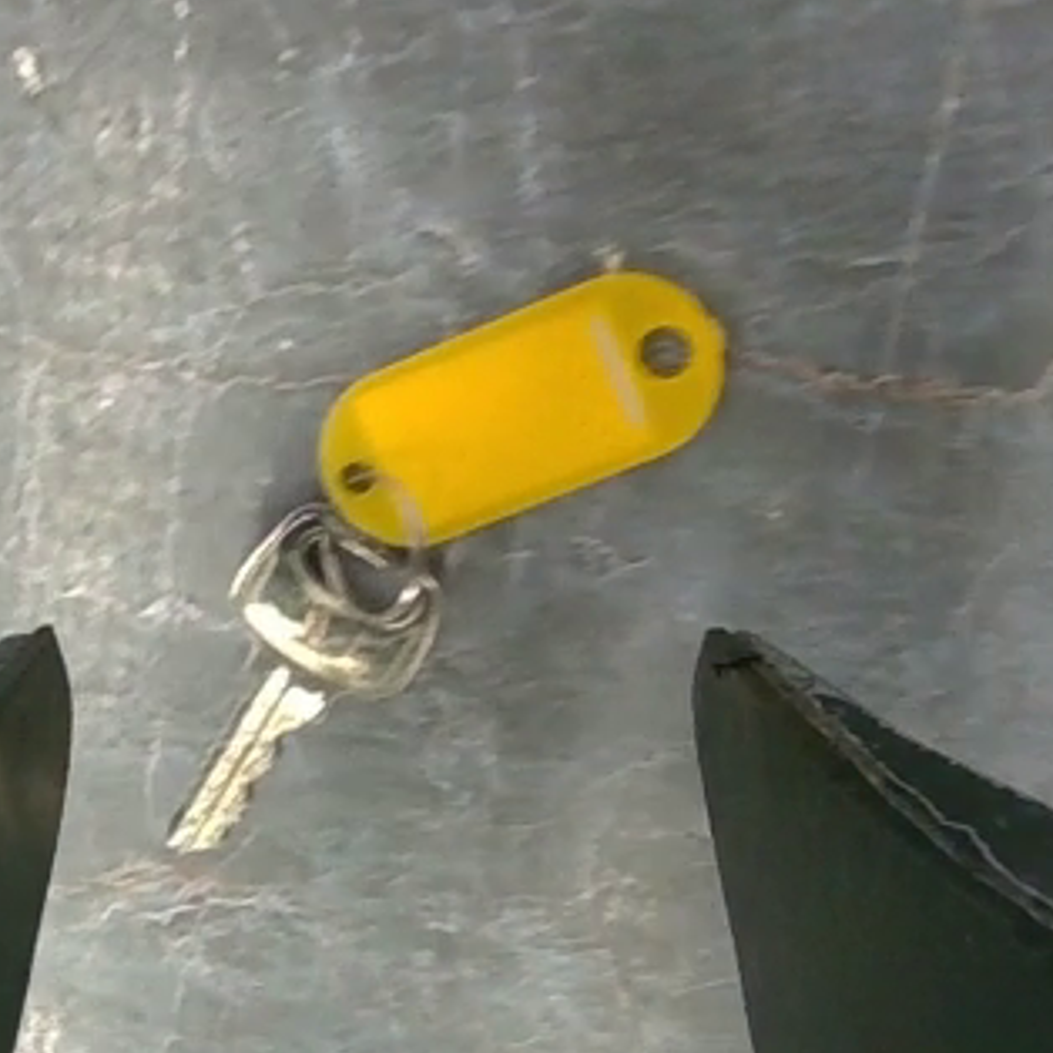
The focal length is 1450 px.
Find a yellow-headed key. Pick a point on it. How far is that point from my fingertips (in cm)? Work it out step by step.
Where the fingertips would meet: pixel (379, 664), depth ~ 15.0 cm
Yellow-headed key: pixel (565, 394), depth ~ 16.7 cm
Forward = object depth - fingertip depth = 16.7 - 15.0 = 1.7 cm
Right of the fingertips ~ 2.1 cm
Down from the fingertips ~ -2.9 cm
Distance = sqrt(forward**2 + right**2 + down**2) = sqrt(1.7**2 + 2.1**2 + (-2.9)**2) = 4.0 cm
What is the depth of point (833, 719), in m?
0.12
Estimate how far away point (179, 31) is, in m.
0.17
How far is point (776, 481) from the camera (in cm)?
17.0
